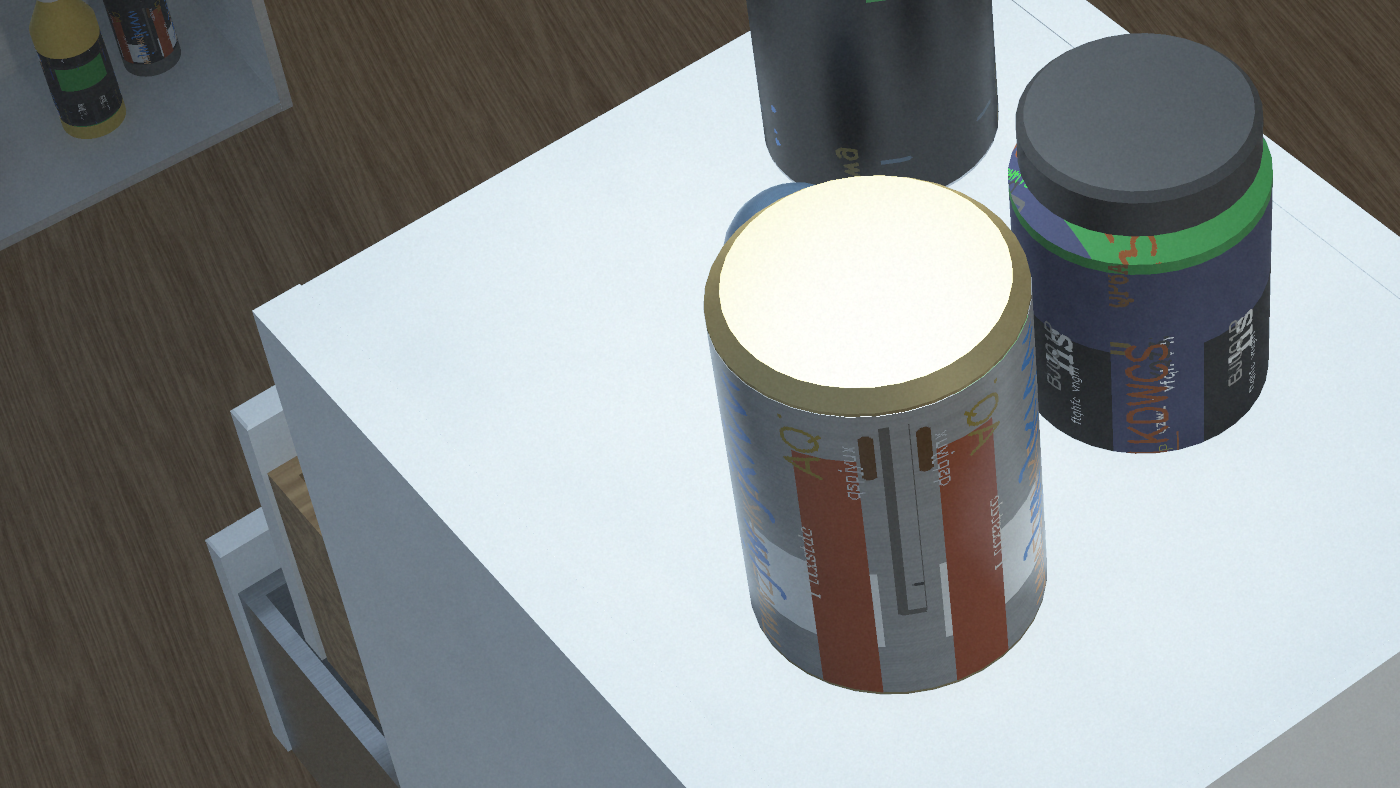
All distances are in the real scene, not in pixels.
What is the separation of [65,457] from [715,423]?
190.7 centimetres

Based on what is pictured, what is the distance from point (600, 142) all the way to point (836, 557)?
0.726ft

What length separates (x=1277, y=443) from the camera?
0.832 m

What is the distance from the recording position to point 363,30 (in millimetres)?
3008

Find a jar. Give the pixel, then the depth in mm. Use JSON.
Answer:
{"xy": [1145, 240], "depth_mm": 776}

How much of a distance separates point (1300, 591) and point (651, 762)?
164 mm

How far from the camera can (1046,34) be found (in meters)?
0.944

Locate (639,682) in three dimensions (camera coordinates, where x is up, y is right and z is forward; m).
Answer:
(-0.071, -0.015, 0.804)

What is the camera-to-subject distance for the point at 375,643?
3.253ft

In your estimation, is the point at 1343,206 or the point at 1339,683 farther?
the point at 1343,206

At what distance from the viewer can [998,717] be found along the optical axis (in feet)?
2.575

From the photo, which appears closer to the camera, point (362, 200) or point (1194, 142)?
point (1194, 142)

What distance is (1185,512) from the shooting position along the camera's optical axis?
2.692 feet

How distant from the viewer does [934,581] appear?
0.758m

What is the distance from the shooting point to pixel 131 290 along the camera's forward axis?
2814mm

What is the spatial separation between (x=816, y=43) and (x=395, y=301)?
13.9 cm

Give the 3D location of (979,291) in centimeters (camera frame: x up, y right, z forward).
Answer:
(2.3, 6.2, 72.8)

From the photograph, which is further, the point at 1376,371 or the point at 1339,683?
the point at 1376,371
